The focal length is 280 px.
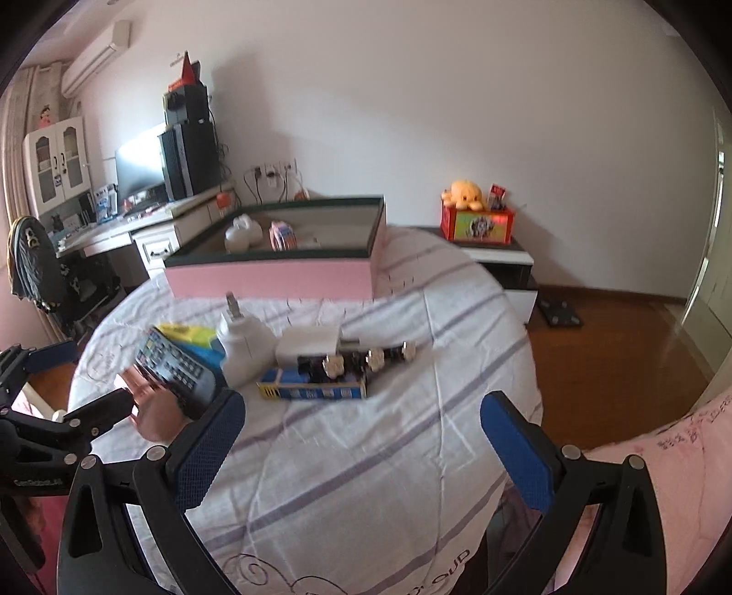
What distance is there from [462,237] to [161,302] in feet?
3.916

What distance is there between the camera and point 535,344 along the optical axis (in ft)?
3.947

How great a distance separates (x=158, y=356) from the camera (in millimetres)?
212

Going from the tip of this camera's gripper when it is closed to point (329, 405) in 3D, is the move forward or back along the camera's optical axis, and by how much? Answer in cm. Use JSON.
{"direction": "forward", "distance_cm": 6.1}

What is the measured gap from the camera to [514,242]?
118.8 centimetres

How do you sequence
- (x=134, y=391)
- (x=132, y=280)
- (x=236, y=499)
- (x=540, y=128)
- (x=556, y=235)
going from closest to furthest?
(x=236, y=499), (x=134, y=391), (x=540, y=128), (x=556, y=235), (x=132, y=280)

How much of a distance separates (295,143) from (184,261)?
3.923 feet

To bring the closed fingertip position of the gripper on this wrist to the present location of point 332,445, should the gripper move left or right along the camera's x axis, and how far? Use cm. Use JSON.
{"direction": "left", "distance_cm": 1.9}

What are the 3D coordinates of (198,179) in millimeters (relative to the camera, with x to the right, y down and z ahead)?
(-767, -635, 1069)

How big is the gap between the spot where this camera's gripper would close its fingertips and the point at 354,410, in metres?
0.063

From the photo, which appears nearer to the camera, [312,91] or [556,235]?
[312,91]

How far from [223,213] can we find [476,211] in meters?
1.147

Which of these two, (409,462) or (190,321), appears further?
(190,321)

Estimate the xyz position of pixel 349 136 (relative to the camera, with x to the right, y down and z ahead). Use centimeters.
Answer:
(-5.3, -85.0, 116.7)

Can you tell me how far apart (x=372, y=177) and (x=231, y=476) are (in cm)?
138.1

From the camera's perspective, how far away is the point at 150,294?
1.132ft

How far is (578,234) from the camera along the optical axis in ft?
4.170

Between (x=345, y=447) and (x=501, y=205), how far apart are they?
1.384 m

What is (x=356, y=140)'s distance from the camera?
3.857 ft

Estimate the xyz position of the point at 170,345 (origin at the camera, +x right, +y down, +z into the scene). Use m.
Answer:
(-0.173, 0.029, 0.215)

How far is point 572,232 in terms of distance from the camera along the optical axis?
127.3 centimetres

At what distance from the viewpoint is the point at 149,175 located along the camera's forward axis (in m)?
1.140

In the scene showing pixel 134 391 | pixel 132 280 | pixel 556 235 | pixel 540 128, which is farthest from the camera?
pixel 132 280

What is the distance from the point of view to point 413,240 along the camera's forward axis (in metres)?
0.422

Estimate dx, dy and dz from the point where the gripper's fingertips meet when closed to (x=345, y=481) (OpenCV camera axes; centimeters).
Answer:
(-1.0, 5.9, 1.2)

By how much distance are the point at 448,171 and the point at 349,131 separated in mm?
519
